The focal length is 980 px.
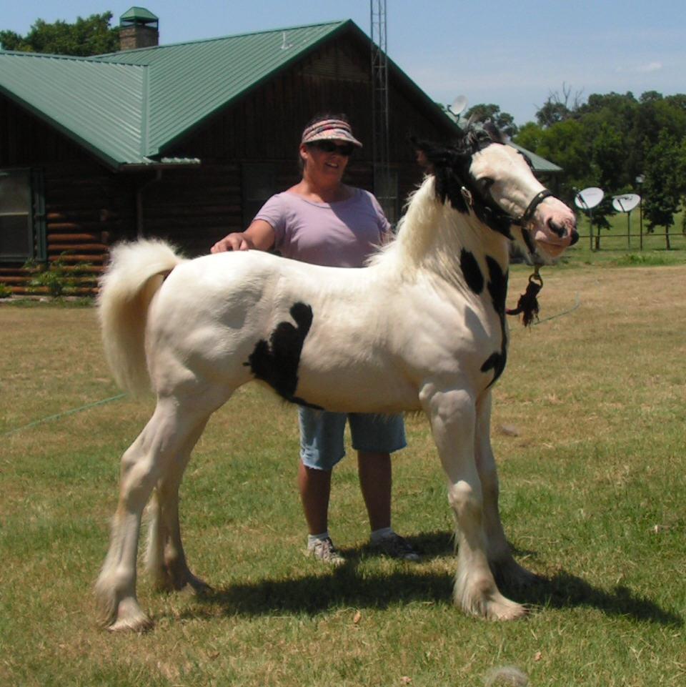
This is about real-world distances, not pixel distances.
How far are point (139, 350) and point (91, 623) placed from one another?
1182mm

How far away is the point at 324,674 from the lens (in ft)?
11.8

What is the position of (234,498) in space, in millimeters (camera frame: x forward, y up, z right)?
(5961, -943, -663)

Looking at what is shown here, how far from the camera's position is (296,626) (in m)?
4.07

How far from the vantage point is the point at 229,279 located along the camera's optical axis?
4105 millimetres

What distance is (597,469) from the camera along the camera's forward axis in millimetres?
6254

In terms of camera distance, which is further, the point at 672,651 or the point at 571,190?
the point at 571,190

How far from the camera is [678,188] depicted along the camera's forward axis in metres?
38.5

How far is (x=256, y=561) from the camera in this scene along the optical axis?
4.91 m

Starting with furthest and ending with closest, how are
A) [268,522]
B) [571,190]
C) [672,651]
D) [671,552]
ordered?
[571,190], [268,522], [671,552], [672,651]

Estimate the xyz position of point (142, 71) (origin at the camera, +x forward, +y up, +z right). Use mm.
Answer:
(22516, 6255, -4605)

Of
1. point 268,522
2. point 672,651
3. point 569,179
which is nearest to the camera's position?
point 672,651

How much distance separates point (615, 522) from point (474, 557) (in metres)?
1.39

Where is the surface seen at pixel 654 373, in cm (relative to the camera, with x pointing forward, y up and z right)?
(960, -29, 306)

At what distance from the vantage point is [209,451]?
7148 mm

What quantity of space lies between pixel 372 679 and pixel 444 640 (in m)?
0.41

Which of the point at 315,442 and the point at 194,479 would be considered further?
the point at 194,479

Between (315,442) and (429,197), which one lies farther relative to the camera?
(315,442)

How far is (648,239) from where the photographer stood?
42062mm

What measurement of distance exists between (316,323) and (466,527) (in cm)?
106

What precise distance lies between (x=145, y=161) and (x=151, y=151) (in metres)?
0.37

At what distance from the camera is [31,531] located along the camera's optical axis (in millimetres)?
5383

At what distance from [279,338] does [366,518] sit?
1.85 meters
